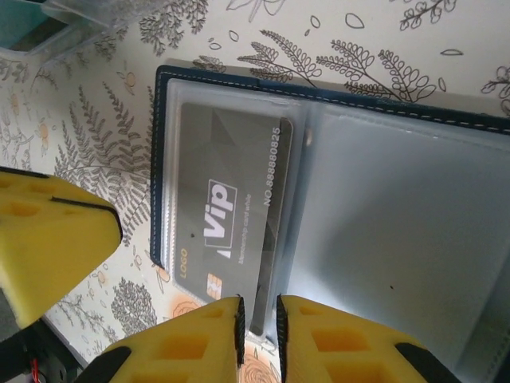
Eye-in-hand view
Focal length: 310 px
Operator: How far back from the lens is the black credit card at <234, 152>? Use mm. Tell me briefly.
Robot: 117 mm from the camera.
Operator: Sideways and up-down adjustment to point the claw at the black credit card at <234, 152>? Use mm. Tell me briefly.
Robot: Roughly 9 mm left and 35 mm up.
